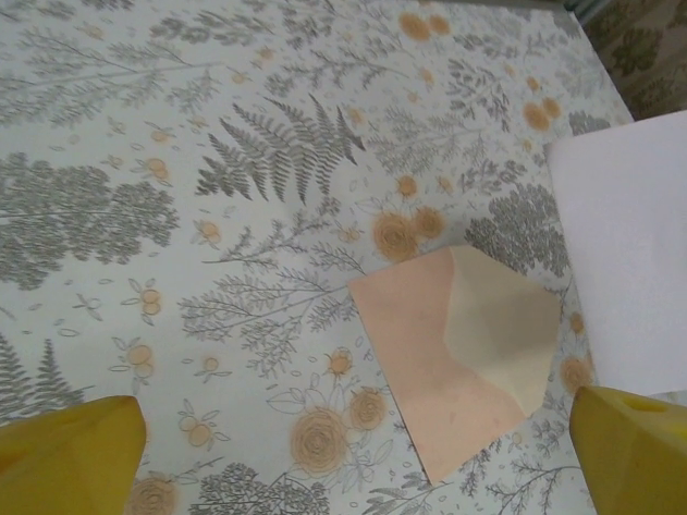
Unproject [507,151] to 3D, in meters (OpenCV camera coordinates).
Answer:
(0.182, -0.117, 0.467)

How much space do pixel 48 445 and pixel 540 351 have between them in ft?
1.303

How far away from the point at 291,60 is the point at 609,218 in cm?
30.3

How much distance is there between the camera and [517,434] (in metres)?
0.349

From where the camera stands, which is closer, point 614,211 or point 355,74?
point 614,211

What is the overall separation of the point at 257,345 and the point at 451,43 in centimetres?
41.5

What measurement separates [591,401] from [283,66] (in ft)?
1.217

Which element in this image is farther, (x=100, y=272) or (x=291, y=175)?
(x=291, y=175)

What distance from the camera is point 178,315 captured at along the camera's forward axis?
10.84 inches

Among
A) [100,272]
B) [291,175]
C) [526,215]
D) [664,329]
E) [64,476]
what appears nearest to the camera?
[64,476]

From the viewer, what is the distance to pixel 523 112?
50.3 cm

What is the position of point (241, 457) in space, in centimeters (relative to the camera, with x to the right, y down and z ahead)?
(-6.4, 12.5, 26.2)

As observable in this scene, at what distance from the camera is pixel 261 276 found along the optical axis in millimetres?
307

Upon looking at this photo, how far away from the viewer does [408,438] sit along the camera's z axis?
0.310 m

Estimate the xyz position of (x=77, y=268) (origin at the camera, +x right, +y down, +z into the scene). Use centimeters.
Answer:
(-16.4, 0.7, 26.1)

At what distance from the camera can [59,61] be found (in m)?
0.300

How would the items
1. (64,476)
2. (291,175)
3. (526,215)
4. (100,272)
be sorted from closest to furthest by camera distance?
(64,476)
(100,272)
(291,175)
(526,215)

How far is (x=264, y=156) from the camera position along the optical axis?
34.1 centimetres

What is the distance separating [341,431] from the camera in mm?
292

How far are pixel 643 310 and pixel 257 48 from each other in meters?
0.352

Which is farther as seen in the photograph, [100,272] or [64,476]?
[100,272]

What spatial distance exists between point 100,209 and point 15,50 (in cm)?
12.9

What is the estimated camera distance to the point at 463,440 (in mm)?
326
